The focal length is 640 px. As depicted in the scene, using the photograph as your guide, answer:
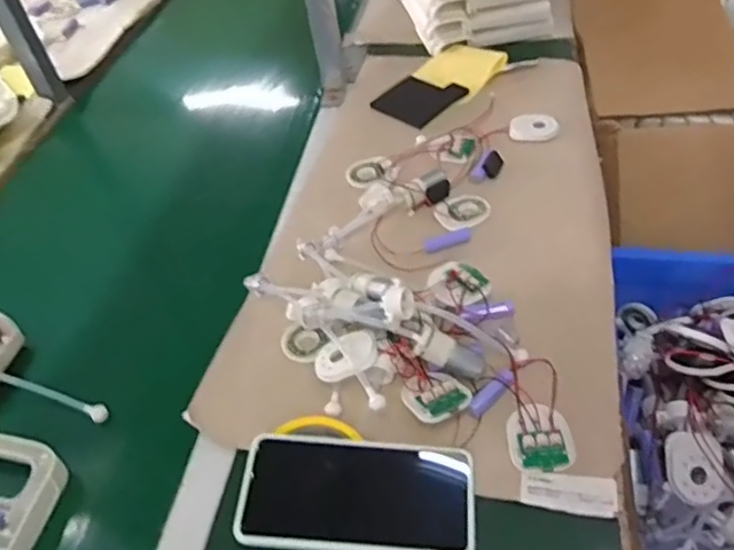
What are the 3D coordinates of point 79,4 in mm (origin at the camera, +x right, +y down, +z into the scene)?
(-536, -507, 1219)

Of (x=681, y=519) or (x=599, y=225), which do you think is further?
(x=599, y=225)

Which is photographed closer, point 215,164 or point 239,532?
point 239,532

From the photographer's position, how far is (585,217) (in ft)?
2.126

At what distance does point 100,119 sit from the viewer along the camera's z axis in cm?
104.5

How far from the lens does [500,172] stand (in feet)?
2.380

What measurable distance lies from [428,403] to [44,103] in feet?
2.505

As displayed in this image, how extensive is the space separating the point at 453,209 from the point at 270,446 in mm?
328

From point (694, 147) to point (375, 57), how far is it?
458 millimetres

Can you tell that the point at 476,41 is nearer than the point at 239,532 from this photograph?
No

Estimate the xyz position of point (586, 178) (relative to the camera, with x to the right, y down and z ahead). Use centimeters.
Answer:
(24.4, -10.8, 69.9)

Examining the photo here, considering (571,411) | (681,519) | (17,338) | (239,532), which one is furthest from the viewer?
(17,338)

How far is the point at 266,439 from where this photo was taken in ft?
1.612

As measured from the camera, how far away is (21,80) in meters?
0.993

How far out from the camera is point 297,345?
0.587m

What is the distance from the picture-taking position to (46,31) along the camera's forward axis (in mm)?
1114

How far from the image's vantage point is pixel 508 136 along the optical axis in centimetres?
76.9

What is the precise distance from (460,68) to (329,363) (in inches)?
19.98

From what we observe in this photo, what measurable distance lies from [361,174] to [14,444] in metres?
0.431

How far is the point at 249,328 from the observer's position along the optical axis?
0.598m

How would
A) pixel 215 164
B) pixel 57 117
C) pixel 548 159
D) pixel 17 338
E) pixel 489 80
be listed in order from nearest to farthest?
pixel 17 338
pixel 548 159
pixel 489 80
pixel 57 117
pixel 215 164

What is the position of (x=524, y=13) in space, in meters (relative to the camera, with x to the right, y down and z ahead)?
(0.225, -0.374, 0.901)

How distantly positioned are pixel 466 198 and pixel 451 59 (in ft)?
0.971
